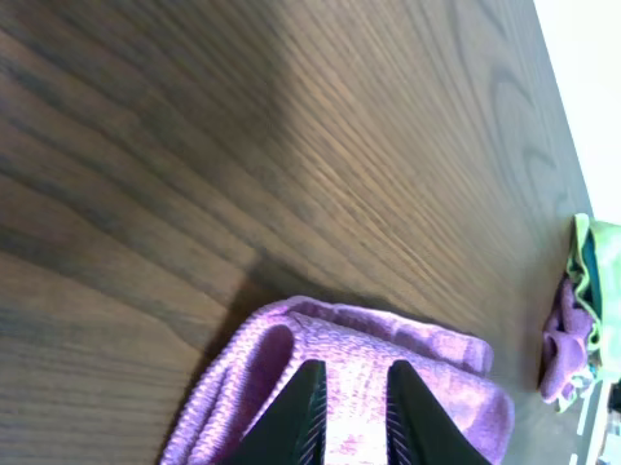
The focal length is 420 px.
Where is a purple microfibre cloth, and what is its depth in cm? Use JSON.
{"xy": [569, 323], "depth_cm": 52.0}
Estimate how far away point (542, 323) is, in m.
0.53
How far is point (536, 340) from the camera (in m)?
0.51
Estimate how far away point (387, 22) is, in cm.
21.0
